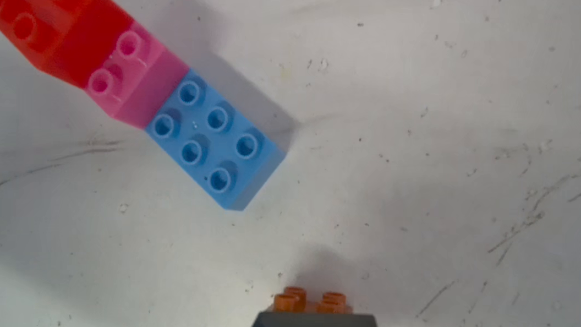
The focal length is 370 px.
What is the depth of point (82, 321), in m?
0.172
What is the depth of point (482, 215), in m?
0.150
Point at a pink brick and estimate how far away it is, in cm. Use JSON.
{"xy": [133, 83], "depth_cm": 13.5}
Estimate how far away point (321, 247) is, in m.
0.158
